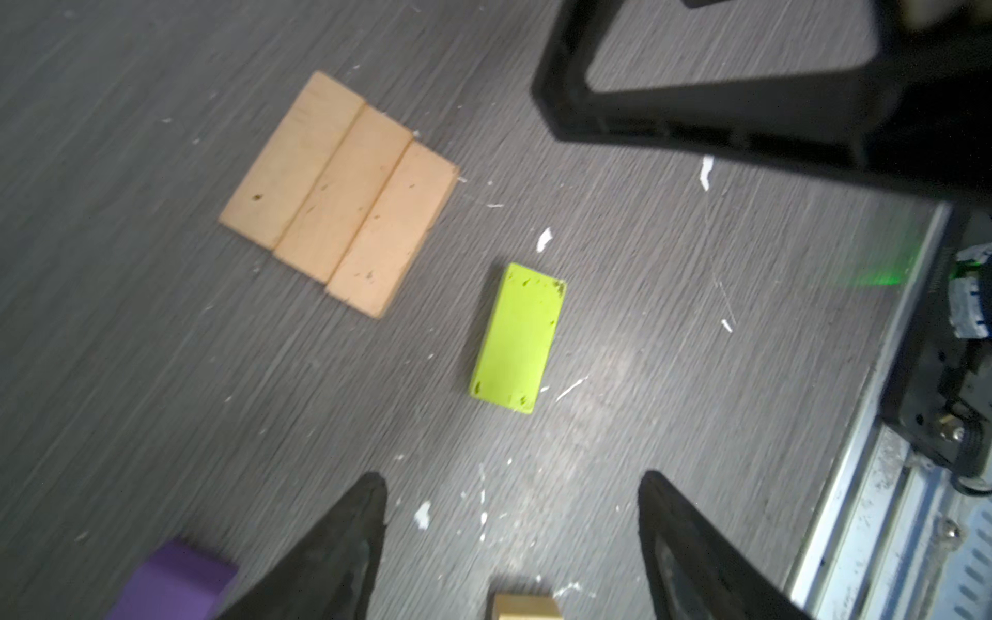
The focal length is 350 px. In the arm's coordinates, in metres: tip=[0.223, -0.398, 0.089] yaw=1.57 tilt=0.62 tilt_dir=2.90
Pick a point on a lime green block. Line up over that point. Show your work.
Lime green block: pixel (511, 362)
Where the gripper would land: (479, 430)
Error right in the image ≈ 0.013 m
Error up in the image ≈ 0.030 m
Image right, in the arm's axes = (cos(yaw), sin(yaw)) = (cos(1.57), sin(1.57)) = (0.001, 1.000)
Image up, in the arm's axes = (-sin(yaw), cos(yaw)) = (-1.000, 0.001)
Move = error right × image right + error up × image up = 0.013 × (0.001, 1.000) + 0.030 × (-1.000, 0.001) = (-0.030, 0.013) m
New position = tip + move = (0.223, -0.398) + (-0.030, 0.013) = (0.193, -0.385) m
Length of the move = √((-0.030)² + 0.013²) = 0.033 m
Lined up to begin with (within 0.02 m)? 0.033 ≥ 0.02, so no
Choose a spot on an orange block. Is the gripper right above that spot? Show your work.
Orange block: pixel (311, 248)
Where the gripper would land: (479, 430)
Error right in the image ≈ -0.074 m
Error up in the image ≈ 0.076 m
Image right, in the arm's axes = (cos(yaw), sin(yaw)) = (cos(1.57), sin(1.57)) = (0.001, 1.000)
Image up, in the arm's axes = (-sin(yaw), cos(yaw)) = (-1.000, 0.001)
Move = error right × image right + error up × image up = -0.074 × (0.001, 1.000) + 0.076 × (-1.000, 0.001) = (-0.076, -0.074) m
New position = tip + move = (0.223, -0.398) + (-0.076, -0.074) = (0.147, -0.472) m
Length of the move = √((-0.076)² + (-0.074)²) = 0.106 m
Lined up (within 0.02 m)? 0.106 ≥ 0.02, so no
